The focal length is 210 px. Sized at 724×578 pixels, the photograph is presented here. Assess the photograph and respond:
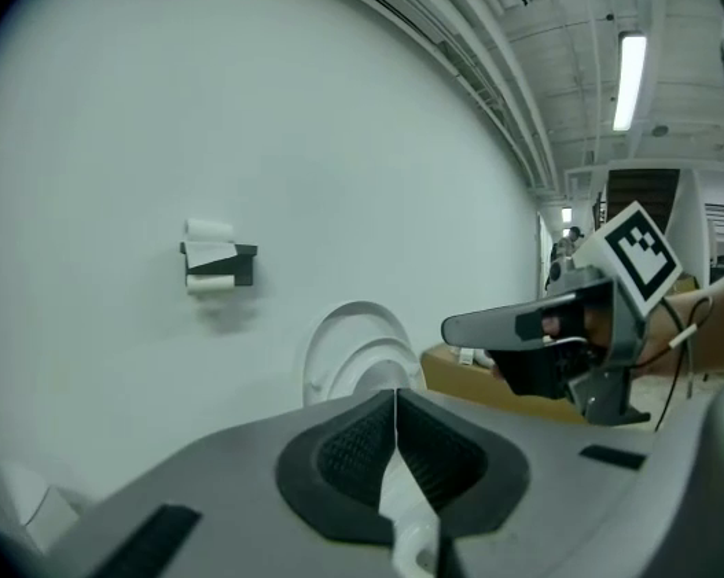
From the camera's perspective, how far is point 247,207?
0.510m

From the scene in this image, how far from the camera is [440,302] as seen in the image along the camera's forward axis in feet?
3.485

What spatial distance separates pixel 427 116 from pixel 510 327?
133.1cm

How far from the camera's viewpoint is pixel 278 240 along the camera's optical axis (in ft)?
1.862

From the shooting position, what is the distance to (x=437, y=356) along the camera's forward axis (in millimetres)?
925

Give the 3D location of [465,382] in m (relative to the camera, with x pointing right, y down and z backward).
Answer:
(0.438, 0.414, -0.785)

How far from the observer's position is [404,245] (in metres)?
0.865

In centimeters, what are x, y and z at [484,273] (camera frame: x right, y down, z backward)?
(94.2, -11.6, -142.3)

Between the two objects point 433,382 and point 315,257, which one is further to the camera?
point 433,382

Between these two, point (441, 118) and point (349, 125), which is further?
point (441, 118)

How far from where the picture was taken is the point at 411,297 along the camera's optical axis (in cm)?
91.4

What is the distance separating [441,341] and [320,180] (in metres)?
0.994

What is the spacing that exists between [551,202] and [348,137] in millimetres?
4853

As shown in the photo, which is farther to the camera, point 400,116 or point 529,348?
point 400,116

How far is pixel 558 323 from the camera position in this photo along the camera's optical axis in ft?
0.333

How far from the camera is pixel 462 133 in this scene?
1.167m

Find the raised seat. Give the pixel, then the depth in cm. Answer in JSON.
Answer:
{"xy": [353, 354], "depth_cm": 42.6}

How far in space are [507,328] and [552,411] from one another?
0.793m
